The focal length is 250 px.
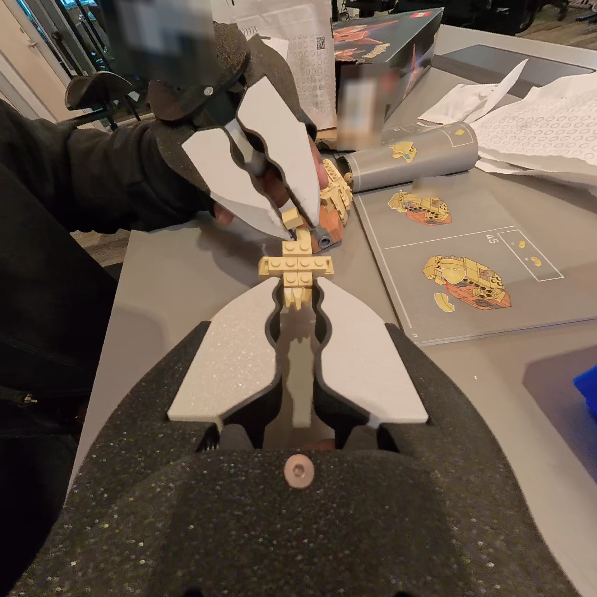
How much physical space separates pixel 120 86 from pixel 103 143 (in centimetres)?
33.9

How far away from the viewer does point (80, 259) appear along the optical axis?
254mm

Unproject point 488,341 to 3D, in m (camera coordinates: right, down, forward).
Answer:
(0.127, 0.029, 0.167)

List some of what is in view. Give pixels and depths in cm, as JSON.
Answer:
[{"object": "tan cross-shaped brick assembly", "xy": [297, 266], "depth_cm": 13.5}, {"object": "open instruction booklet", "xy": [452, 258], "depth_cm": 20.8}, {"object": "dark product box", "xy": [387, 39], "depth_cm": 37.2}]

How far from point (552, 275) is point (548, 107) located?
0.242 m

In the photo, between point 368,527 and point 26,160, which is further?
point 26,160

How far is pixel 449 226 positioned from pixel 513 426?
165 mm

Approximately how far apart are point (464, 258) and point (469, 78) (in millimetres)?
432

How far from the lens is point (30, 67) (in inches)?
95.17

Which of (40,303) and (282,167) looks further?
(40,303)

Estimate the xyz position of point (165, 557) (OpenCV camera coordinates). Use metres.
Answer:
(-0.021, 0.041, 0.039)

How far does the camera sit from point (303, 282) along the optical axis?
0.445 feet

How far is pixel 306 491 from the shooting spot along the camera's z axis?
0.047 metres

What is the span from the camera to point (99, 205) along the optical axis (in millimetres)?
287

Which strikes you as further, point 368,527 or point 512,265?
point 512,265

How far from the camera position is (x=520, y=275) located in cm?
18.9

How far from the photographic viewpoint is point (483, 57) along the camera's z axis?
469 mm

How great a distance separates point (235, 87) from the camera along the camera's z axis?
15.0cm
